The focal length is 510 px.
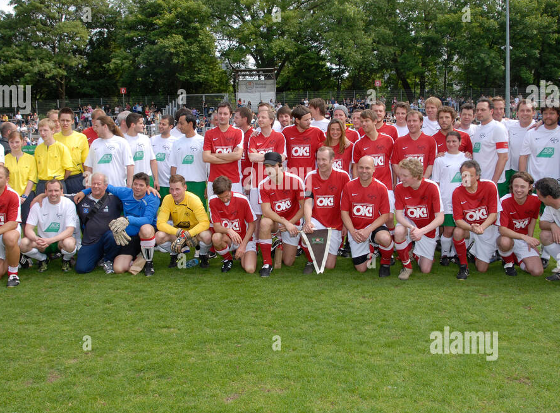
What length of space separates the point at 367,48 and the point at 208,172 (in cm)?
3664

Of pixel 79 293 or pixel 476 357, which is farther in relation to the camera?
pixel 79 293

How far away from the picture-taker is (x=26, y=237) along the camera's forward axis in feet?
23.5

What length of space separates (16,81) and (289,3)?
986 inches

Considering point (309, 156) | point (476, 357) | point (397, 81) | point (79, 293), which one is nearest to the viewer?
point (476, 357)

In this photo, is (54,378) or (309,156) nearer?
(54,378)

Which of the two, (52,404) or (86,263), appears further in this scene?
(86,263)

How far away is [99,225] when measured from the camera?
7.40 metres

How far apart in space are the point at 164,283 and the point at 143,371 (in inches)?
101

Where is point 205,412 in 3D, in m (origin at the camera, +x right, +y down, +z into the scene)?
(-0.53, 1.46, 3.58)

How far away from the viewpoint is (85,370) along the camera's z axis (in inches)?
168

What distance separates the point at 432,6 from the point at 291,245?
137 ft

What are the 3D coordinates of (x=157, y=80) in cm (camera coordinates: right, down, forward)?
(-1080, -1112, 4485)

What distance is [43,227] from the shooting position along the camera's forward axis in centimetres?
737

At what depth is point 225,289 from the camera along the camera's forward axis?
21.1 feet

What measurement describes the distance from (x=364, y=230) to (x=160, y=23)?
4018 centimetres

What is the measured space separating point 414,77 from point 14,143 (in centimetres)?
4663

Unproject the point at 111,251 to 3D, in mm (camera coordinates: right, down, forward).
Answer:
(-2470, 663, 7433)

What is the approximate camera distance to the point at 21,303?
6.01 meters

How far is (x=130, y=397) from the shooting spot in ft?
12.5

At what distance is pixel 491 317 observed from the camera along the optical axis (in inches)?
207

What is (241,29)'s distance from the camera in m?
43.1

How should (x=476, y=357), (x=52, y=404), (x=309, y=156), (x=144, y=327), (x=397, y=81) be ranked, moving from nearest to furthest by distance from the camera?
(x=52, y=404)
(x=476, y=357)
(x=144, y=327)
(x=309, y=156)
(x=397, y=81)
